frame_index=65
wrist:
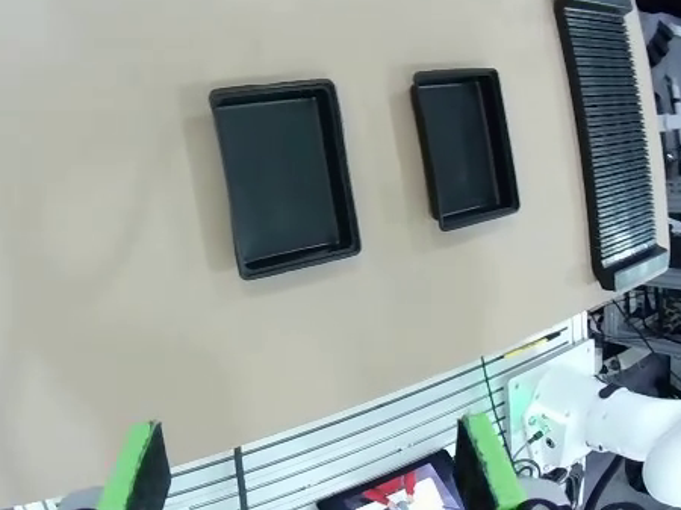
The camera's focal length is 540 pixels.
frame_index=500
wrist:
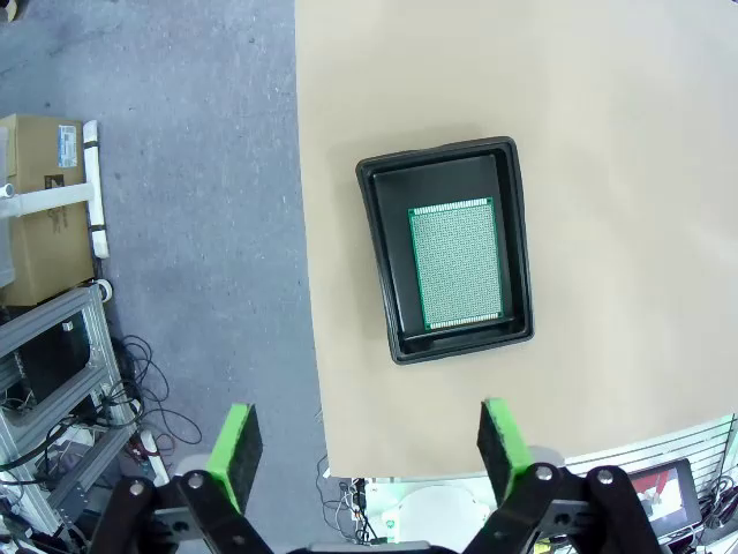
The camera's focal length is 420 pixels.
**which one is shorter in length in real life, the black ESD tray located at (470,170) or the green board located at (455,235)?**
green board

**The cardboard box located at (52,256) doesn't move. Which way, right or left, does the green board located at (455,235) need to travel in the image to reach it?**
left

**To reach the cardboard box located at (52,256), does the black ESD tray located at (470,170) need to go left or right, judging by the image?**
left

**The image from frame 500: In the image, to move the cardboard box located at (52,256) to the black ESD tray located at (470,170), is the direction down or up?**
up

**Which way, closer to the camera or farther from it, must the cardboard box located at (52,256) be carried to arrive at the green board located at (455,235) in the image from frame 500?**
closer

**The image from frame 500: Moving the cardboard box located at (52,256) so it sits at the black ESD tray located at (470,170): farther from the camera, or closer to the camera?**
closer

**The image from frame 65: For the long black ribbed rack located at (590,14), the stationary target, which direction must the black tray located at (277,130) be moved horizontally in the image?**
right

